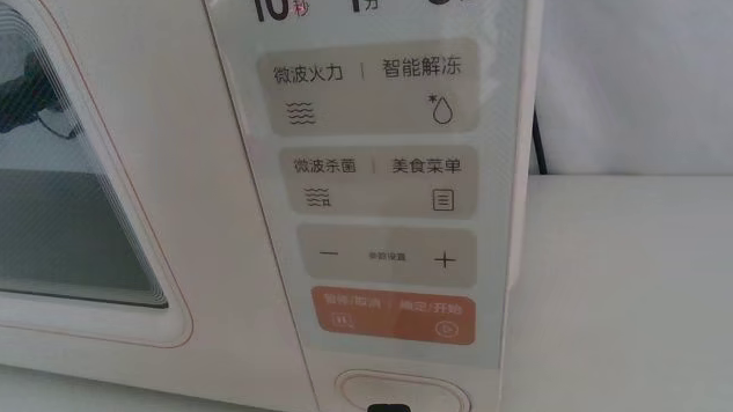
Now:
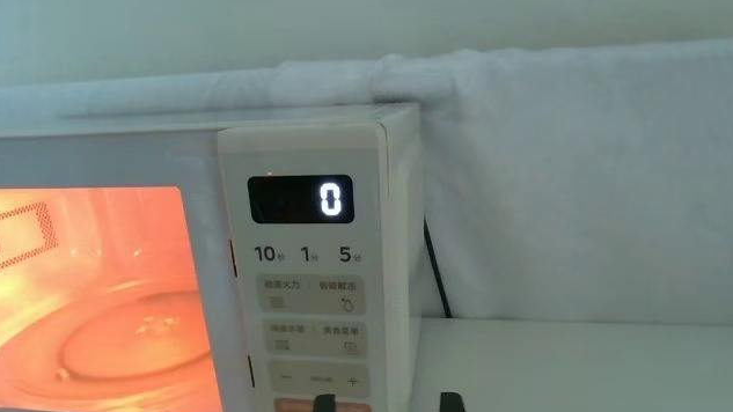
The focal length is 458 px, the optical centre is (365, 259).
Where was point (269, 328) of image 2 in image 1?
[291, 166]
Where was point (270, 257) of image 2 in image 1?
[279, 11]
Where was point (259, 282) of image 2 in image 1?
[265, 74]
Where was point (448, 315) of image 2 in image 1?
[543, 170]
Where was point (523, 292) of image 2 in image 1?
[656, 134]
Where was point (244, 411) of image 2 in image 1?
[268, 306]
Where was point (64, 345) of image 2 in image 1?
hidden
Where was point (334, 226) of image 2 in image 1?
out of view
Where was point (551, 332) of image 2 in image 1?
[692, 189]
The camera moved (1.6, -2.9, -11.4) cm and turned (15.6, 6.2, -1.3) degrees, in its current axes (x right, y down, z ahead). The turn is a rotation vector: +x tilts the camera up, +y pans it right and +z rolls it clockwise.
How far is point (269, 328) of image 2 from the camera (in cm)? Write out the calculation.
Match in image 1: (291, 166)
Lens distortion: small
Corrected for the turn = (291, 166) rotated by (-15.6, -6.2, 1.3) degrees = (241, 289)
Shift in y = 289 - 328 = -39 px
Pixels from centre = 289 - 259 = 30 px
Depth = (focal length × move down - pixels from centre × move ahead) / shift = (458 × (-2.9) - 30 × (-11.4)) / (-39) = (-1328.2 - (-342)) / (-39) = -986.2 / (-39) = 25.3 cm
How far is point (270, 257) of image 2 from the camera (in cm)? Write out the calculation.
Match in image 1: (279, 11)
Lens distortion: small
Corrected for the turn = (279, 11) rotated by (-15.6, -6.2, 1.3) degrees = (242, 149)
Shift in y = 149 - 257 = -108 px
Pixels from centre = 149 - 259 = -110 px
Depth = (focal length × move down - pixels from centre × move ahead) / shift = (458 × (-2.9) - (-110) × (-11.4)) / (-108) = (-1328.2 - 1254) / (-108) = -2582.2 / (-108) = 23.9 cm
